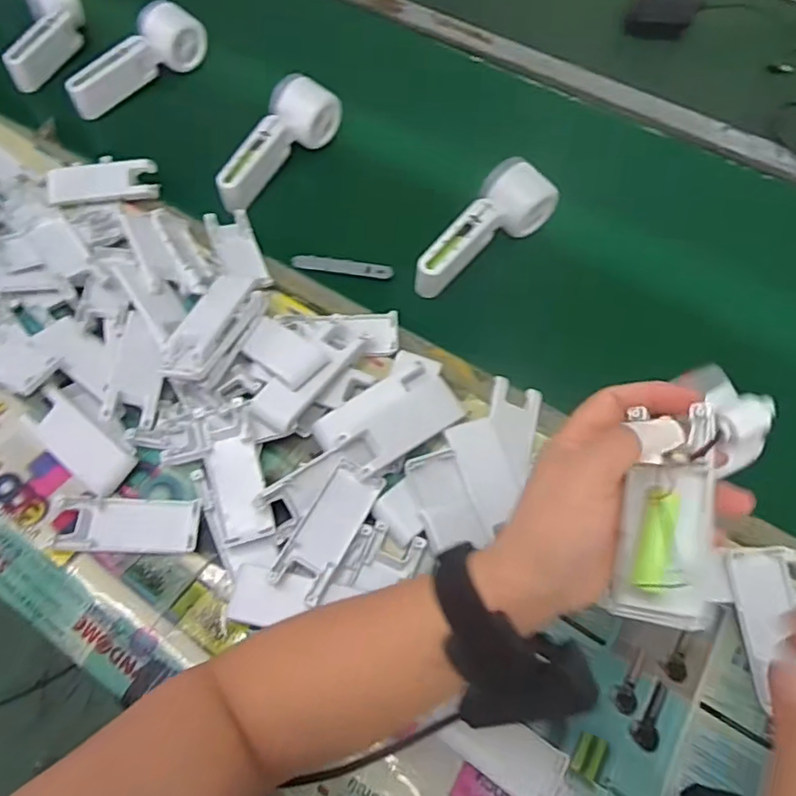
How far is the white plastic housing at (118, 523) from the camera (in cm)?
44.1
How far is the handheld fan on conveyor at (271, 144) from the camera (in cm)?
60.9
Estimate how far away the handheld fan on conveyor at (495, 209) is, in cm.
56.8
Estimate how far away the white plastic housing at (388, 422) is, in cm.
46.4
